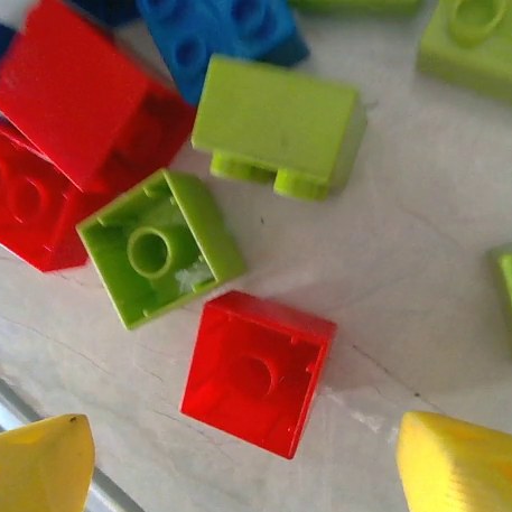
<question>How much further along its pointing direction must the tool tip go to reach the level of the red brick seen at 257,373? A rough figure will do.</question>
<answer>Approximately 0.02 meters.</answer>
